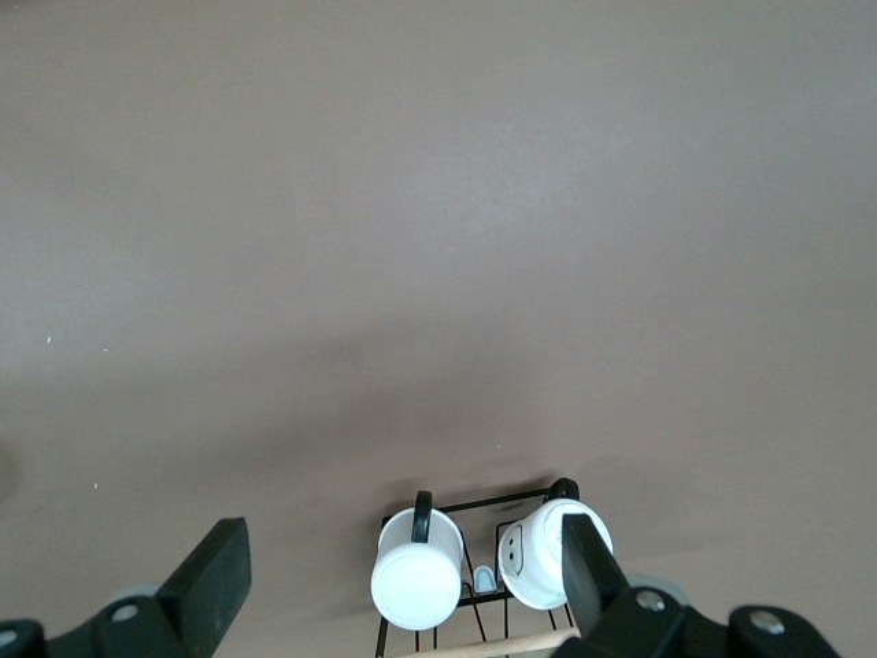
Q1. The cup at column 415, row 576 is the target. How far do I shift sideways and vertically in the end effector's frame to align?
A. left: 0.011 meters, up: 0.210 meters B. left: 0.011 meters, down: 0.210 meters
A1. B.

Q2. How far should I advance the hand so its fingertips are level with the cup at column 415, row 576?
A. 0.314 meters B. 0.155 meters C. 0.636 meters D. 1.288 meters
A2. A.

